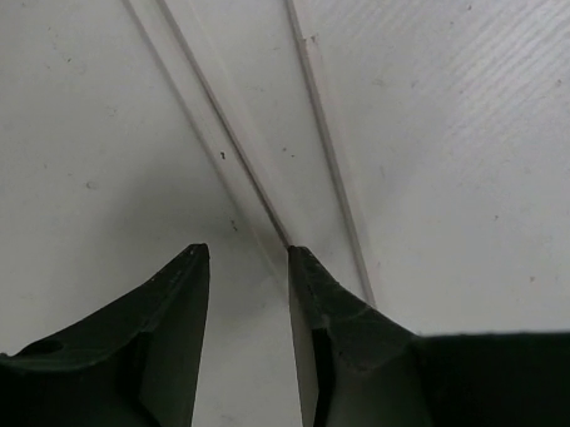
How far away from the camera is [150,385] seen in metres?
0.081

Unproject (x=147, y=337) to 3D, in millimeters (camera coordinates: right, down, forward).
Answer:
(-23, 20, 80)

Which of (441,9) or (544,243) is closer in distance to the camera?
(441,9)

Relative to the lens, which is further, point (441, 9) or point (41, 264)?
point (41, 264)

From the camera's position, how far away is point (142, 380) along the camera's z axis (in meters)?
0.075

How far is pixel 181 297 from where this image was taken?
107 mm

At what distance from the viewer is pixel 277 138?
14.2cm

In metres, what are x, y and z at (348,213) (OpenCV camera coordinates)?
(0.020, 0.000, 0.153)

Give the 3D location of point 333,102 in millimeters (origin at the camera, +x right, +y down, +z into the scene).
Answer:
(14, -31, 138)

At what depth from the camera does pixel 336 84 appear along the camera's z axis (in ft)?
0.447

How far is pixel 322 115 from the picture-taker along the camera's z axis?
140 mm

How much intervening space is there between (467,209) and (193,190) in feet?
0.279

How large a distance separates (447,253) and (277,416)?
0.090 metres

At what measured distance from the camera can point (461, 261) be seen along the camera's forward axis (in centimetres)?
16.3

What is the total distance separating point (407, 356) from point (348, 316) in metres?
0.050

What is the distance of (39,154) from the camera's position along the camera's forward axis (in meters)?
0.141

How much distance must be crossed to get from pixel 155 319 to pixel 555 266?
0.448 ft

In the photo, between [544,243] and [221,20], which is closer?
[221,20]

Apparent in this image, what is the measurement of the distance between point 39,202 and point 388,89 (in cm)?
10.9

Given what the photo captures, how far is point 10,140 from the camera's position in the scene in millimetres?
138

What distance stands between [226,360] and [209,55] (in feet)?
0.345
